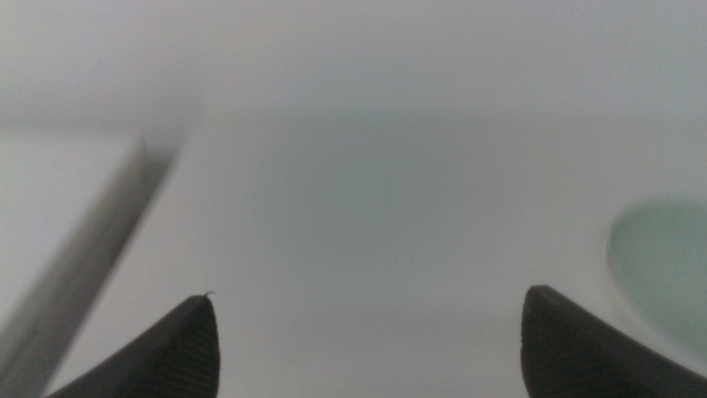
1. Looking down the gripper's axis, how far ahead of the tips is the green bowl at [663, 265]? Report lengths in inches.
10.3
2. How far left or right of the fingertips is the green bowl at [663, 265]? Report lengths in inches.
9.8 right
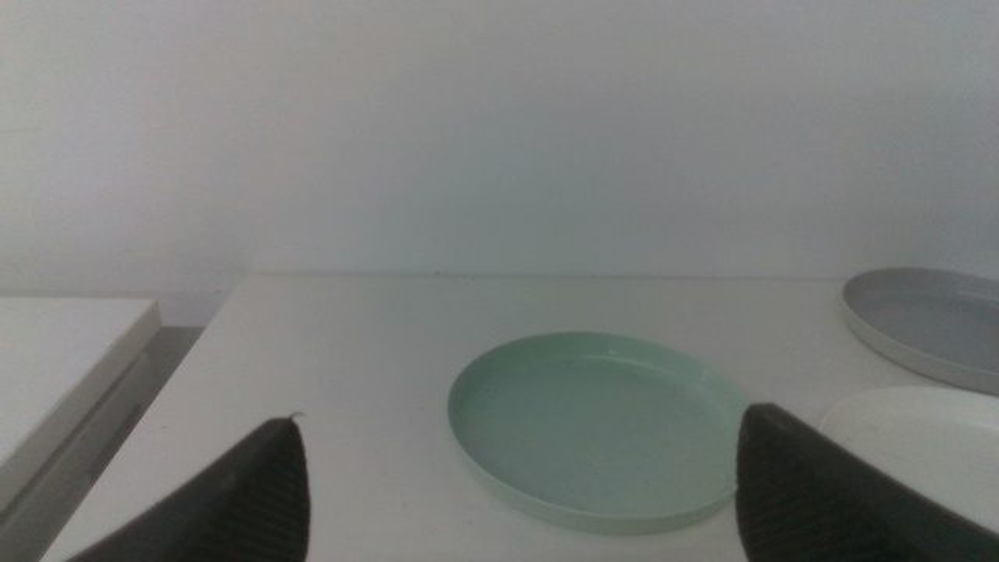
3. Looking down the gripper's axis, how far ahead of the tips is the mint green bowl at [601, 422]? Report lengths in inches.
11.1
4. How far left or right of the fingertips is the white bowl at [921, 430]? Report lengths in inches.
10.3 right
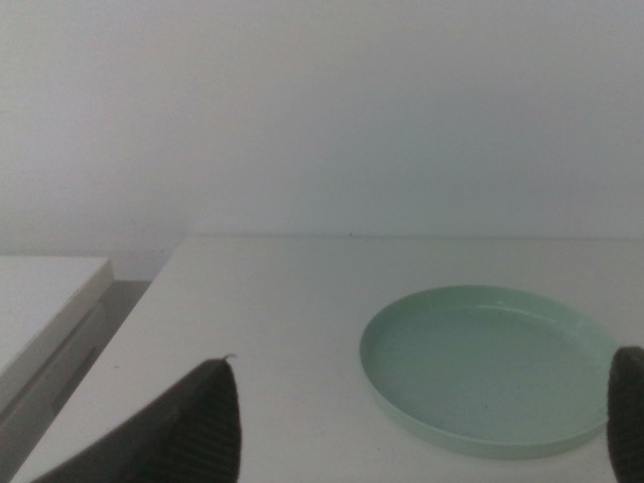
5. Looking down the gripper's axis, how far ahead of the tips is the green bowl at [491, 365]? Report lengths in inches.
11.0
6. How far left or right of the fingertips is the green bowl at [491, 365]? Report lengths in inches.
2.4 right
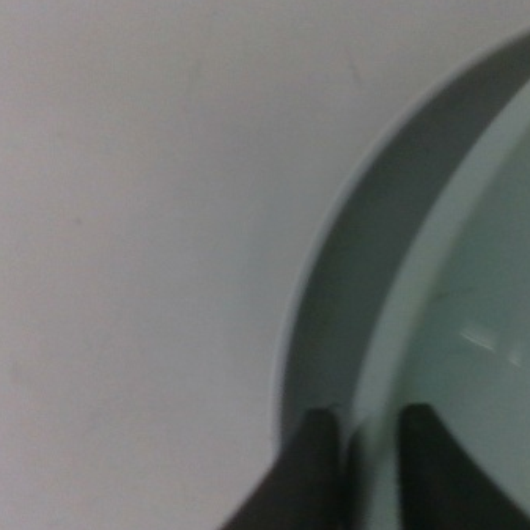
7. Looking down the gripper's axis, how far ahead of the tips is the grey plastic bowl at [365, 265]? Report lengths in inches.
2.5
